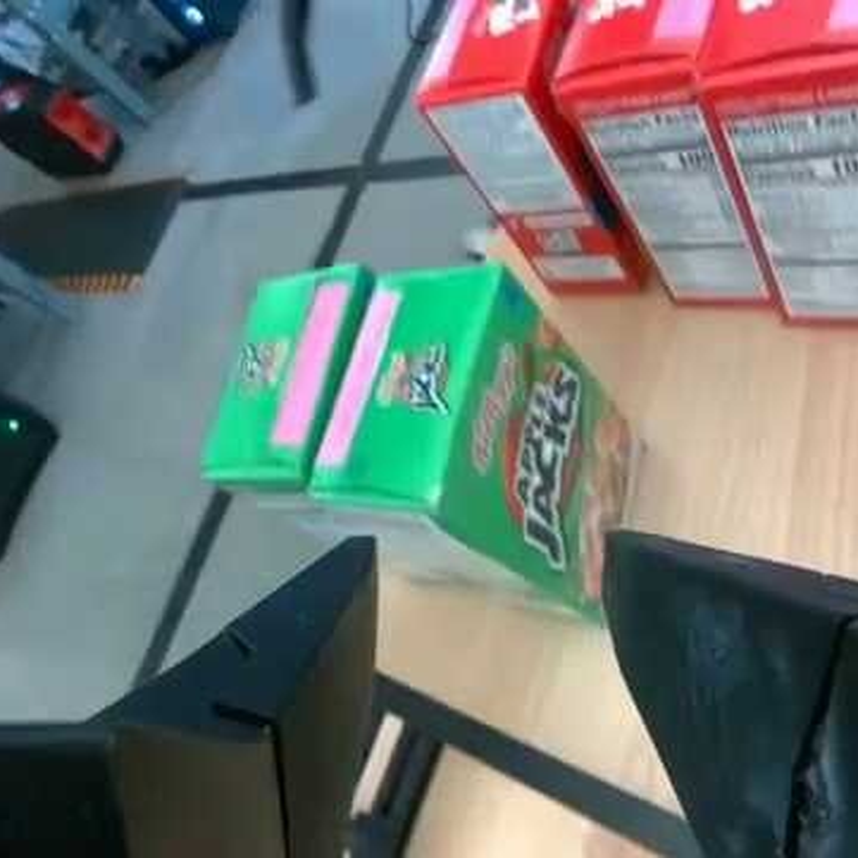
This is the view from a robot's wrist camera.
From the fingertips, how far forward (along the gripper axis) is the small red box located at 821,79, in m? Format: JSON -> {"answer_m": 0.100}
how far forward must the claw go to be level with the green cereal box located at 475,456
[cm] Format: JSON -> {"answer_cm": 9.4}
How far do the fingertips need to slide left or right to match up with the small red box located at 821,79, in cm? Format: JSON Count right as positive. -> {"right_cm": 8.4}
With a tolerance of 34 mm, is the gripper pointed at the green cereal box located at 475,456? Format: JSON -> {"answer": true}
